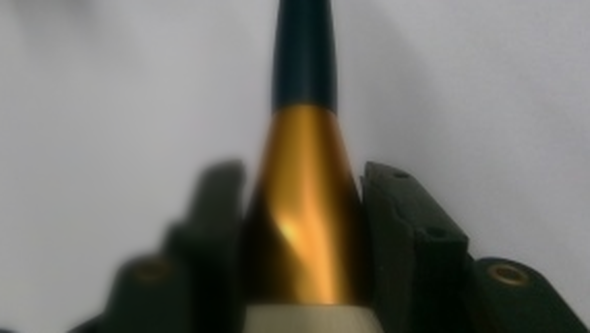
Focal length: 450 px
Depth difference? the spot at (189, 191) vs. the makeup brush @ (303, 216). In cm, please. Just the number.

11.2

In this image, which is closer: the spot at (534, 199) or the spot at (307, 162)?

spot at (307, 162)

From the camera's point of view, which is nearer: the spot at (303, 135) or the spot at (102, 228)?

spot at (303, 135)

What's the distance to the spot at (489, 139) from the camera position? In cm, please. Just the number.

19.5

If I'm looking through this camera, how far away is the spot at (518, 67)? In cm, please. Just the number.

20.7

